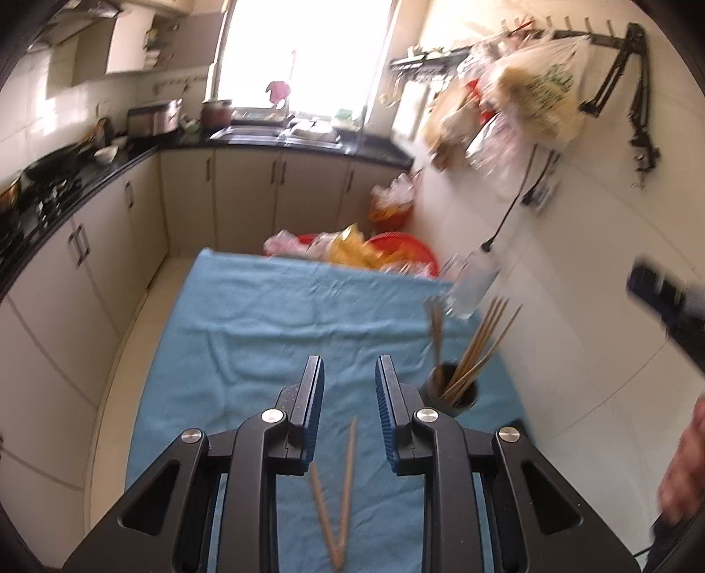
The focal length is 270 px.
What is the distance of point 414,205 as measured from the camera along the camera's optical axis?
4.320 feet

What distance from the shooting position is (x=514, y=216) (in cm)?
65.8

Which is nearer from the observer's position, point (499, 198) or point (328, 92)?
point (499, 198)

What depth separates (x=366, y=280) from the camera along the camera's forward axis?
63.6 cm

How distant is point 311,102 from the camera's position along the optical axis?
1.519 metres

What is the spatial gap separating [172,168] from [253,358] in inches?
53.48

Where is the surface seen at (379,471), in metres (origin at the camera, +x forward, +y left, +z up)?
(0.326, -0.042, -0.253)

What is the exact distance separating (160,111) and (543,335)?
183.3 cm

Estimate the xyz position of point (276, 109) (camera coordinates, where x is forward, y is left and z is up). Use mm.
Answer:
(1518, 517, 1281)

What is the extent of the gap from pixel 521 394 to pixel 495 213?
54.4 cm

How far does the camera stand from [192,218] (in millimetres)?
1387

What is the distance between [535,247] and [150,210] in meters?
1.718

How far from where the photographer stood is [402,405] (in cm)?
8.2

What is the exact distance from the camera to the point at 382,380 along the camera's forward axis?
9.8 cm

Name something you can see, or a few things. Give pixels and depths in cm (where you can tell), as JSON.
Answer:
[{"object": "dark cup", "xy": [451, 392], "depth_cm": 37.0}, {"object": "clear glass jar", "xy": [474, 282]}, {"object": "blue cloth", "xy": [273, 317], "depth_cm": 48.9}, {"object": "wall", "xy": [610, 198]}]

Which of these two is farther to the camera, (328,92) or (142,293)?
(328,92)

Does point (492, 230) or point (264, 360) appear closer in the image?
point (264, 360)

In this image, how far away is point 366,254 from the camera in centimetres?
96.9
